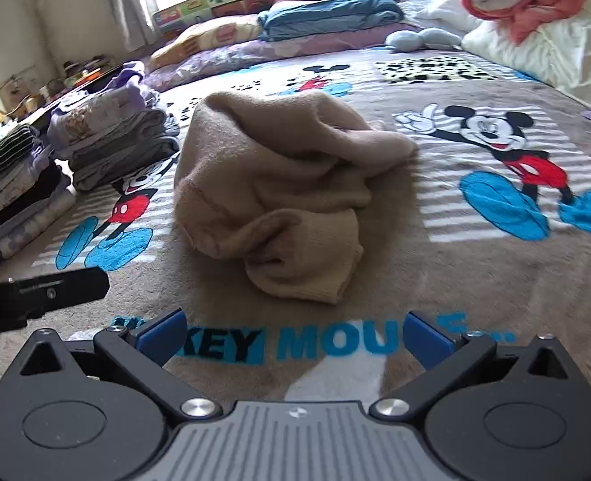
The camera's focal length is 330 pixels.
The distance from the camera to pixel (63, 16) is 1371 millimeters.
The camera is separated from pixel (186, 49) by 1257 millimeters.
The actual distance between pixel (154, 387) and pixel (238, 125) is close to 274 millimeters.
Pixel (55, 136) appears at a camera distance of 472 millimeters.
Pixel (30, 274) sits 407 millimeters from the camera.
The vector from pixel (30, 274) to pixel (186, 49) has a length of 1252 millimeters.
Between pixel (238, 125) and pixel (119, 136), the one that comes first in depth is pixel (238, 125).
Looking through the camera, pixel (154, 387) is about 63 millimeters away.
